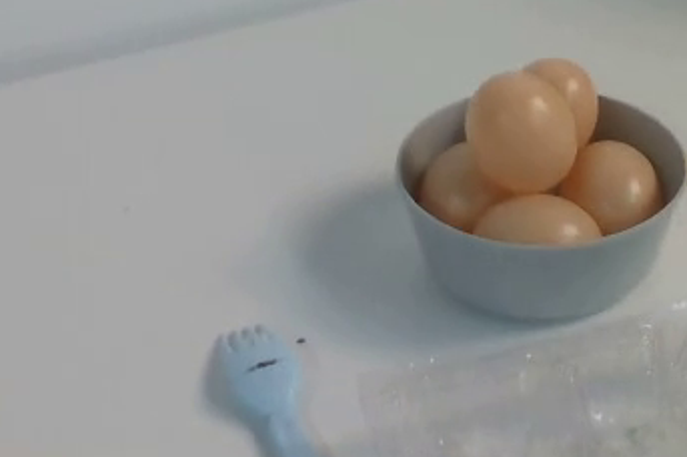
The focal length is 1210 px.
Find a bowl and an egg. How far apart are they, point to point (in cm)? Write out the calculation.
Bowl: pixel (523, 281), depth ≈ 46.5 cm
Egg: pixel (519, 125), depth ≈ 48.7 cm
Offset across the image ≈ 5.9 cm
Depth offset = 48.7 - 46.5 = 2.2 cm
Distance = sqrt(offset across the image^2 + depth offset^2) = sqrt(5.9^2 + 2.2^2) = 6.3 cm
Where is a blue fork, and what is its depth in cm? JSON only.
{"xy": [261, 369], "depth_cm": 45.2}
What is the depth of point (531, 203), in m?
0.473
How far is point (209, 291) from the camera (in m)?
0.510
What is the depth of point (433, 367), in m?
0.457
